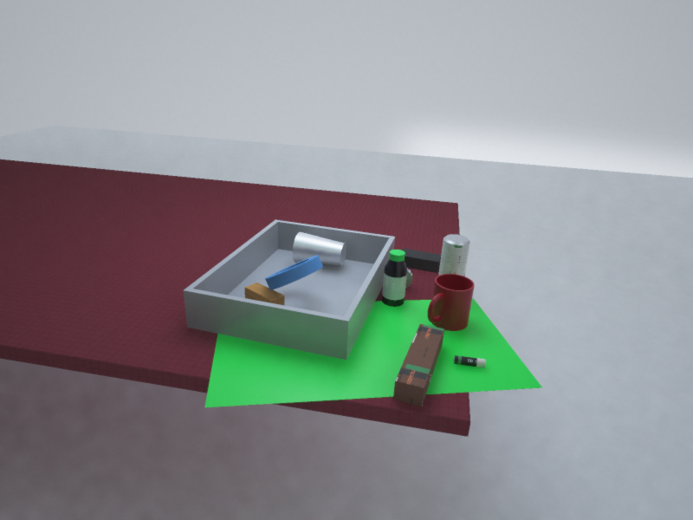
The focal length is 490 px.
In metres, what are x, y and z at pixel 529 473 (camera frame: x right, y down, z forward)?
(0.515, 0.600, 1.382)

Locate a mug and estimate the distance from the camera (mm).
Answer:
[450, 302], 894 mm

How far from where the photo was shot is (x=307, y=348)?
2.735 ft

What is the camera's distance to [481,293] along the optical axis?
238.1 cm

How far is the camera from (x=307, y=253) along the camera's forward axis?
1.111m

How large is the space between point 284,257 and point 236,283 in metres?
0.178

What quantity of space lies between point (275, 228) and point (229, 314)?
1.244 feet

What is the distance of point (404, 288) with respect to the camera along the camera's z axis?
98.5 centimetres

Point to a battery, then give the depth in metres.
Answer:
[469,361], 0.812 metres

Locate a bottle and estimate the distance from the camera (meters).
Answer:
[394, 279], 0.968 meters

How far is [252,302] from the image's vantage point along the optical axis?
83.3cm

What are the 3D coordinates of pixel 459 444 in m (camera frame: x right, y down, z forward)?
(0.338, 0.551, 1.473)

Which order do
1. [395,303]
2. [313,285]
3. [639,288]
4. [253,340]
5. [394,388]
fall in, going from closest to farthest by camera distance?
[394,388] → [253,340] → [395,303] → [313,285] → [639,288]

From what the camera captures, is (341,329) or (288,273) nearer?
(341,329)

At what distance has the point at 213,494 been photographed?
1.275 m

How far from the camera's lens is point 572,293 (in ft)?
7.949

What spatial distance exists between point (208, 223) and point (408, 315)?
696 mm

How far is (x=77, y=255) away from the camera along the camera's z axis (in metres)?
1.152

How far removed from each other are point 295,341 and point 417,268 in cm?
42.9

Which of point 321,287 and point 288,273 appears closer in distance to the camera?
point 288,273
